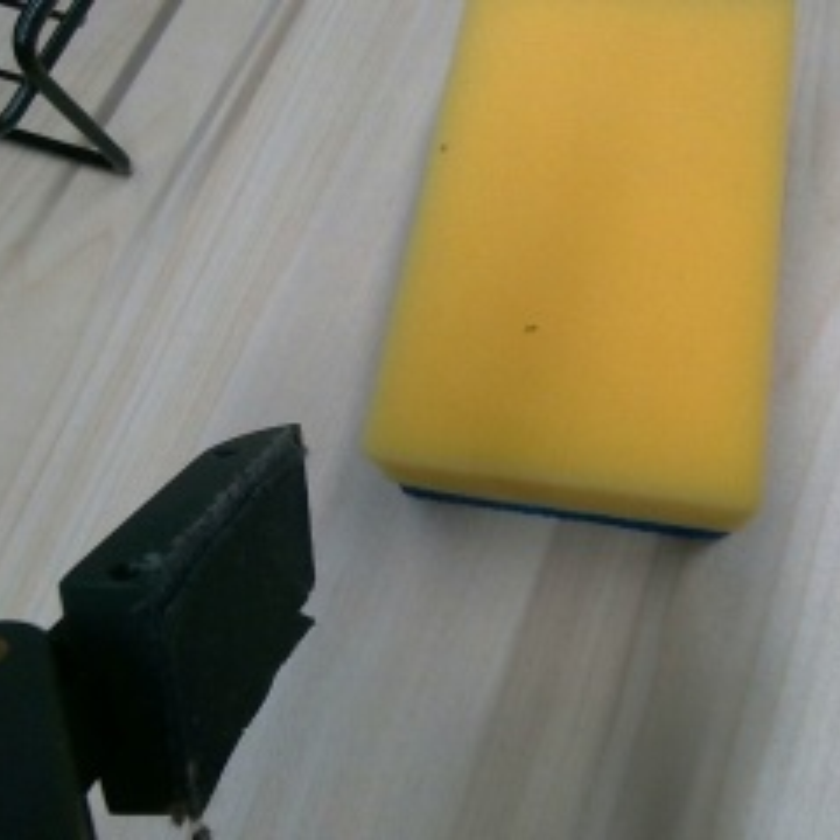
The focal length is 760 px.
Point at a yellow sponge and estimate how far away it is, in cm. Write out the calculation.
Position in the image: (568, 400)
Opposite edges: (412, 241), (775, 268)
Apparent size = √((775 - 412)² + (268 - 241)²) = 364 px
Physical size ≈ 6.7 cm
Depth = focal length × physical size / apparent size = 760 × 6.7 / 364 = 14.0 cm
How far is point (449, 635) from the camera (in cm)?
15.5
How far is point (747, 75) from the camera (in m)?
0.150
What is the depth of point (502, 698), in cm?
15.1
